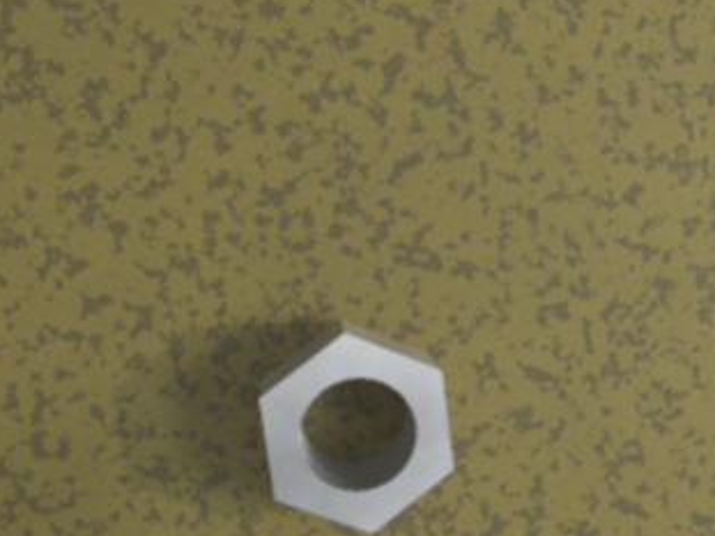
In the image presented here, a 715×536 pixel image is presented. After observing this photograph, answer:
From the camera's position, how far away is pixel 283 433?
0.155 meters

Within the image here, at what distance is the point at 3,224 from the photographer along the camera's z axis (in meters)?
0.166

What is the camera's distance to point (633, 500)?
17.9cm

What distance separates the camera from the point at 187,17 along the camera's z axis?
164 millimetres

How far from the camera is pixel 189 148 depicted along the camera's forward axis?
0.546 feet

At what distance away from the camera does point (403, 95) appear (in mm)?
168
